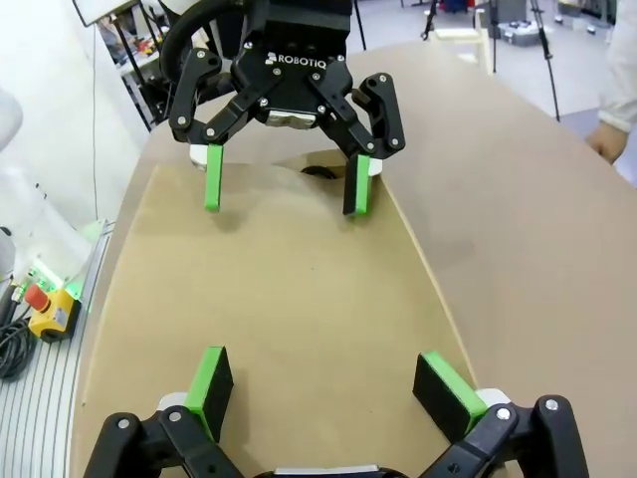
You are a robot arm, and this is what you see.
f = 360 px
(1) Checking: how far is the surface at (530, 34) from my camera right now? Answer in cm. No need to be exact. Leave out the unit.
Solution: 248
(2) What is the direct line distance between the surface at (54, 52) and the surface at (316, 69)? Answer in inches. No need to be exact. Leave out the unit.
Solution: 58
